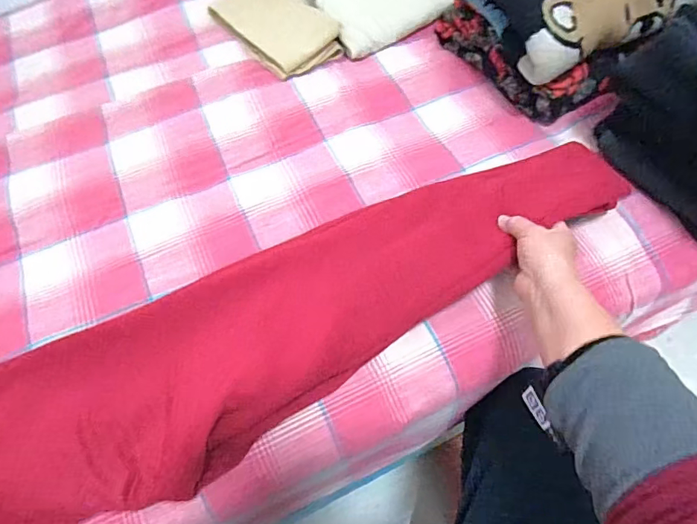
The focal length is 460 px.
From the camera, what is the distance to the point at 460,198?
555mm

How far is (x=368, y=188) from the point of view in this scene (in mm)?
618

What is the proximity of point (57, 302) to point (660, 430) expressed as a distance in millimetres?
614

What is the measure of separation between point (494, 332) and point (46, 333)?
0.518 meters

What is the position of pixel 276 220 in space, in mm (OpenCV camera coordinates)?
(-95, -54, 602)

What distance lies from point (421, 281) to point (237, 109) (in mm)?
402

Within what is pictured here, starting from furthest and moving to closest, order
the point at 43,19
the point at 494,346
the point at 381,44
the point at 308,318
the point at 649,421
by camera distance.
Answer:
the point at 43,19
the point at 381,44
the point at 494,346
the point at 308,318
the point at 649,421

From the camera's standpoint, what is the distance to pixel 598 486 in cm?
32.0

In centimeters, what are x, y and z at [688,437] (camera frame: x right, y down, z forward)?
(21.9, 11.4, 29.6)

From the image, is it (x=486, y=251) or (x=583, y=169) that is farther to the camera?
(x=583, y=169)

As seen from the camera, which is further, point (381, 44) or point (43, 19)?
point (43, 19)

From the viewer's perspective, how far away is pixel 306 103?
695 mm

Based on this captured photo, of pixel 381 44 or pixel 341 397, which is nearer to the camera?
pixel 341 397

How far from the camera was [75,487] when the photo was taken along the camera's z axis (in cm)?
40.6

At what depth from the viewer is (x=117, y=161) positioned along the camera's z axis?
65.8cm

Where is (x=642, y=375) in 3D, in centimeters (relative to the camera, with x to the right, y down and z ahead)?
(21.9, 8.5, 34.3)

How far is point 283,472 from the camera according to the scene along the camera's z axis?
1.549 ft

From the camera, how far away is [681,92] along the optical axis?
20.42 inches

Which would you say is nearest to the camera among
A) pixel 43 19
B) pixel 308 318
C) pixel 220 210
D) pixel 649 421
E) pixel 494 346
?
pixel 649 421

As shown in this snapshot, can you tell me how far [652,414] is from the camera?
317 millimetres

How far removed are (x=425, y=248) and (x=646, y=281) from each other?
0.280 meters

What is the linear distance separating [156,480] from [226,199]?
1.160 feet

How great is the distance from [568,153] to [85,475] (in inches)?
24.74
